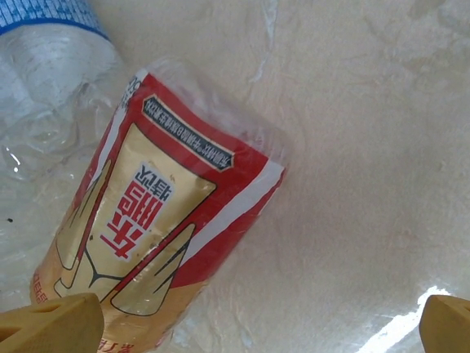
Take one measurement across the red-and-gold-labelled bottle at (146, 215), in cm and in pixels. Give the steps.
Real size ≈ 5.6 cm
Endpoints: (85, 172), (219, 267)
Size in the image = √((219 − 85)² + (267 − 172)²) = 164 px
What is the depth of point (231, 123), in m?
0.09
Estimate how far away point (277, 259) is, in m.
0.15
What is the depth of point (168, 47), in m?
0.15
